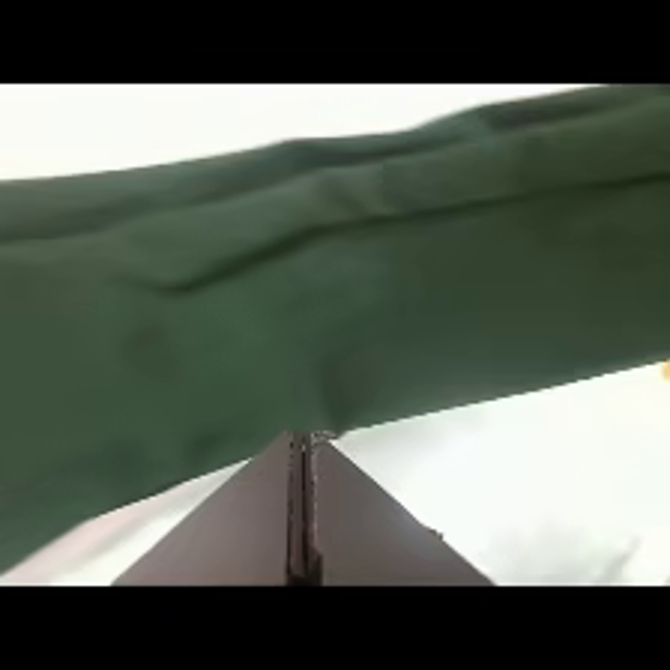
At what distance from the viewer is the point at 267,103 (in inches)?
15.01

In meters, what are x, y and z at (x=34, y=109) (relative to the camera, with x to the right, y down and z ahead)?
(-0.123, -0.105, 0.317)

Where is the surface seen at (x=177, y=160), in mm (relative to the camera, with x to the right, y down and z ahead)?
(-66, -92, 352)

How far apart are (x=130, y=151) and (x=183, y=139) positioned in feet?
0.095

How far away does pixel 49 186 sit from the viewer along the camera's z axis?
32.1 centimetres

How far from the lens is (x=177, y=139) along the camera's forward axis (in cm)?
35.3

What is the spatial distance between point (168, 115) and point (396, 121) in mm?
145

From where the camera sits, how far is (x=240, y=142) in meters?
0.372

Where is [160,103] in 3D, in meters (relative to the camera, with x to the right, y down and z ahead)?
(-0.074, -0.118, 0.349)

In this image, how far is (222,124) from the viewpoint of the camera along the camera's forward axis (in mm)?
367

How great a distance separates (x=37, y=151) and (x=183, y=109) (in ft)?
0.249

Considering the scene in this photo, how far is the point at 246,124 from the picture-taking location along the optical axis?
0.374 m

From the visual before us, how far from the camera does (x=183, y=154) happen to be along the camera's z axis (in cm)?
35.4

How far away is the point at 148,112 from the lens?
1.133ft

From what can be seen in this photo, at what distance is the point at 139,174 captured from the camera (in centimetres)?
34.0
